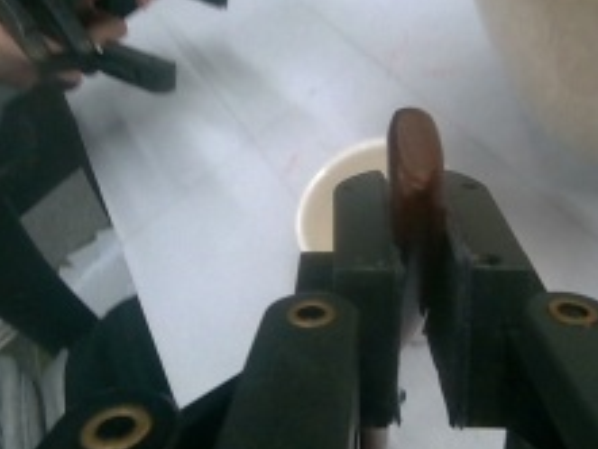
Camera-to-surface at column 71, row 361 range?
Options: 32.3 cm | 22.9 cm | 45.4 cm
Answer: 45.4 cm
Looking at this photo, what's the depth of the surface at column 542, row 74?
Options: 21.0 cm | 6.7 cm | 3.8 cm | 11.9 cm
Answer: 21.0 cm
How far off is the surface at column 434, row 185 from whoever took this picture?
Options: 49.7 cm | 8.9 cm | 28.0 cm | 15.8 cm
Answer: 8.9 cm
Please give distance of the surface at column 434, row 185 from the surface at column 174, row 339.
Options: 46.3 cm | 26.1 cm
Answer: 26.1 cm
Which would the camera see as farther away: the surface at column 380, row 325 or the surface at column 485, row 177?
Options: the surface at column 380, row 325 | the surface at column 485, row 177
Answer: the surface at column 485, row 177
